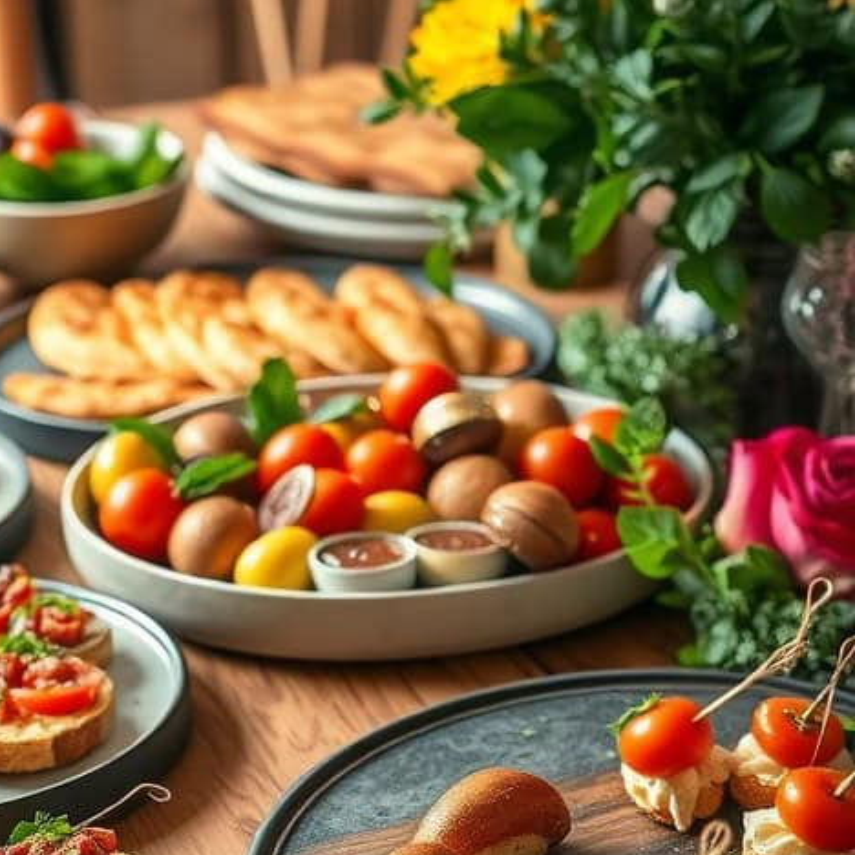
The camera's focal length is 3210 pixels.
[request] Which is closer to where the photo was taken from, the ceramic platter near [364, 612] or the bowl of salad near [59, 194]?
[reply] the ceramic platter
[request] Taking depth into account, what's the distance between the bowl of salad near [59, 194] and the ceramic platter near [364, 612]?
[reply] 0.52 m
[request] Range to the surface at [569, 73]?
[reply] 1.54 m
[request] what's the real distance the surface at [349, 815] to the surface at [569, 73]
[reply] 0.39 m
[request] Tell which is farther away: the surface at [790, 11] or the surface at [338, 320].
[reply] the surface at [338, 320]
